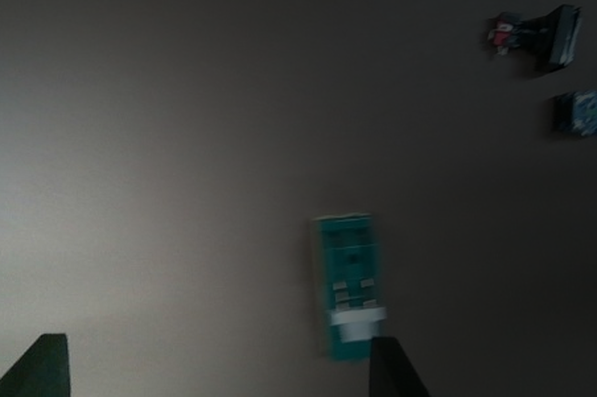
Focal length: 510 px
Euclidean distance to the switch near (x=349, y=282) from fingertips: 25.6 cm
